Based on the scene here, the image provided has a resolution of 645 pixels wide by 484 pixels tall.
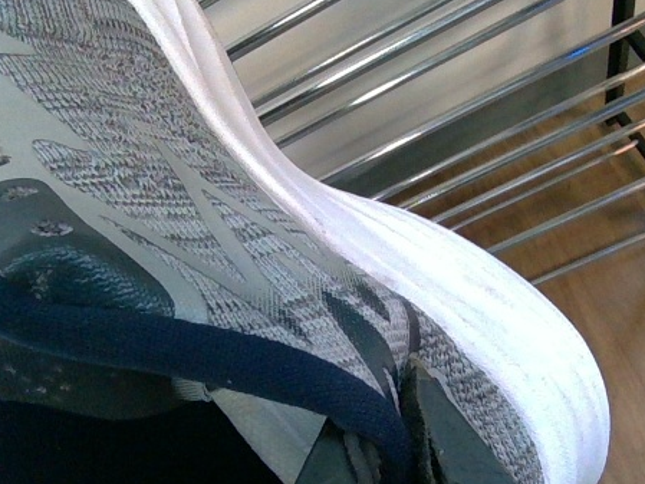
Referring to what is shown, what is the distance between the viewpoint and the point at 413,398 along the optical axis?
82 mm

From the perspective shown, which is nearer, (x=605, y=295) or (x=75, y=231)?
(x=75, y=231)

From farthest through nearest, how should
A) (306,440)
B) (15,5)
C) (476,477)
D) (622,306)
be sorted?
(622,306)
(15,5)
(306,440)
(476,477)

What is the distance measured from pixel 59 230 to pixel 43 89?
48mm

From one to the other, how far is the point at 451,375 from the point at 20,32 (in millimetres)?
118

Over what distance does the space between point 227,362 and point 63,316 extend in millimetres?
22

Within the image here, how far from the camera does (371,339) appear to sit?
89 mm

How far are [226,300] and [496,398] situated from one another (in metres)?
0.059

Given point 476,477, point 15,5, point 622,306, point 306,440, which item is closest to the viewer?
point 476,477

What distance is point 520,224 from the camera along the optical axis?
0.716 meters

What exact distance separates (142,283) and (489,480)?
0.051m

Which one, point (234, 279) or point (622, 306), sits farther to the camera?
point (622, 306)

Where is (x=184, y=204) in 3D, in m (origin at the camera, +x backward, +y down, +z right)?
(-0.101, -0.007, -0.024)

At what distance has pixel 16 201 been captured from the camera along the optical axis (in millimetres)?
84

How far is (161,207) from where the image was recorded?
97 mm

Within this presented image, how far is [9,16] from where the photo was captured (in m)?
0.131

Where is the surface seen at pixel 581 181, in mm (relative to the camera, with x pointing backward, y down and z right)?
(-705, -75, 320)

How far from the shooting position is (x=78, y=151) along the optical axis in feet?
0.331

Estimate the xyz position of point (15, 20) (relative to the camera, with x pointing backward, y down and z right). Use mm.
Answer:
(-131, -50, -70)

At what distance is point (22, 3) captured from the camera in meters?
0.135

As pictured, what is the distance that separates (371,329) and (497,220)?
67.5 cm

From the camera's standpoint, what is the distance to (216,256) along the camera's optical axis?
0.090 meters

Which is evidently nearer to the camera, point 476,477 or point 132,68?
point 476,477
